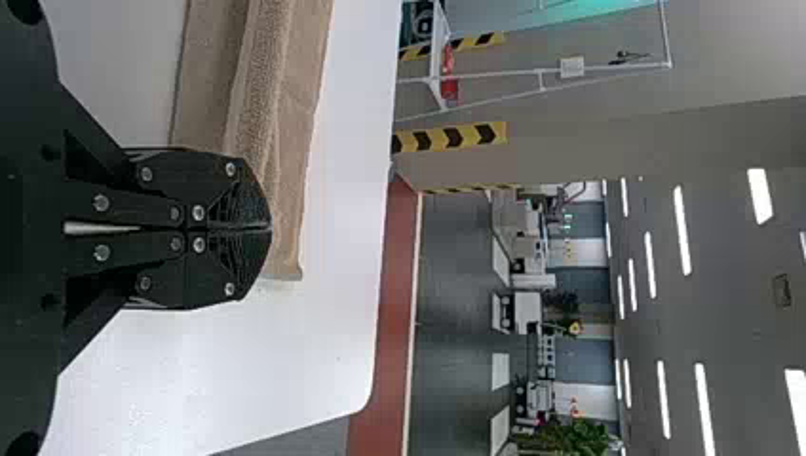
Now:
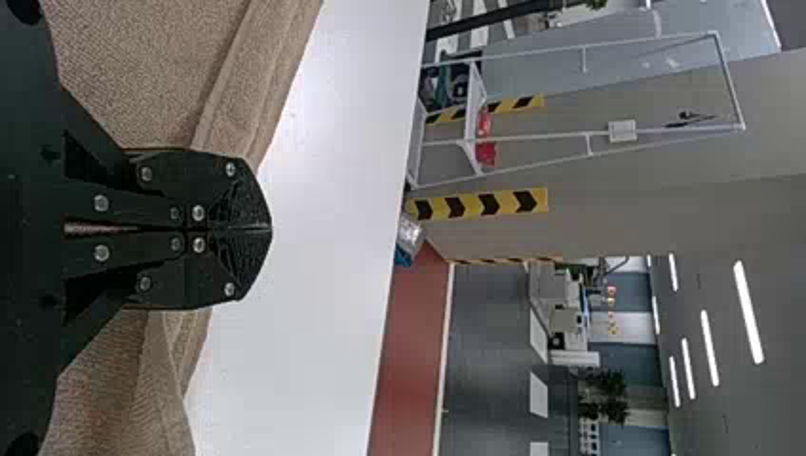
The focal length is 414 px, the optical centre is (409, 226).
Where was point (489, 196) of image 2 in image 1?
[453, 130]
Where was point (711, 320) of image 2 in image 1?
[653, 240]
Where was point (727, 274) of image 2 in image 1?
[668, 197]
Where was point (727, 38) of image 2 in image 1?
out of view
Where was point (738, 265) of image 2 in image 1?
[678, 188]
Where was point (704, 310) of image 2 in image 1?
[648, 232]
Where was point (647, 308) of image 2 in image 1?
[601, 234]
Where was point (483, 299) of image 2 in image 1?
[449, 227]
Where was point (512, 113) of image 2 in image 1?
[473, 50]
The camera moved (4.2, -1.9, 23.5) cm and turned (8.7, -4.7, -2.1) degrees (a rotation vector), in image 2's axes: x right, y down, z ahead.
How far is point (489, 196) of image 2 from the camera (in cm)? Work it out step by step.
Same point in image 1: (453, 130)
Lens distortion: small
Without the rotation = (453, 130) rotated by (-8.7, 4.7, 2.1) degrees = (489, 196)
Parallax in x = 489 - 489 = 0 px, too small to triangulate
Depth ≈ 219.4 cm
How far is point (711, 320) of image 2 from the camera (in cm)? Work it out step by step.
Same point in image 1: (653, 240)
Lens distortion: small
Without the rotation = (653, 240) rotated by (-8.7, 4.7, 2.1) degrees = (705, 317)
Parallax in x = 705 - 711 = -6 px, too small to triangulate
Depth ≈ 685.6 cm
